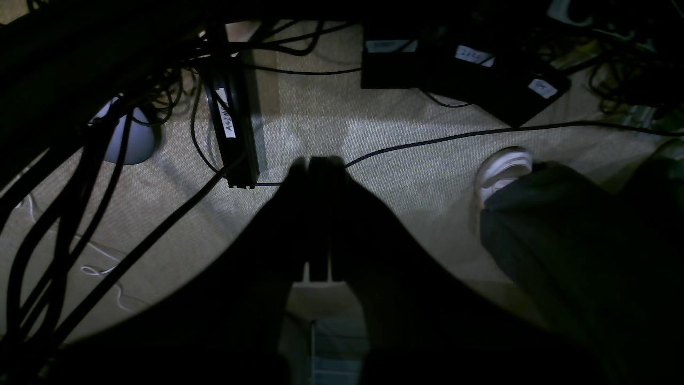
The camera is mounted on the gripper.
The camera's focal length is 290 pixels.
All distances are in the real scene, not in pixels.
### What distance is there between the spot at pixel (485, 204) and the spot at pixel (135, 122)? No need to be exact.
0.87m.

### am i right that the spot at pixel (161, 280) is further from camera than the spot at pixel (135, 122)
Yes.

### Is the spot at pixel (430, 243) or the spot at pixel (259, 157) the nearer one?
The spot at pixel (259, 157).

### what is distance of the spot at pixel (423, 210) to the camera
No need to be exact.
0.79m.

### the spot at pixel (485, 204) further than 1m from cam
No.

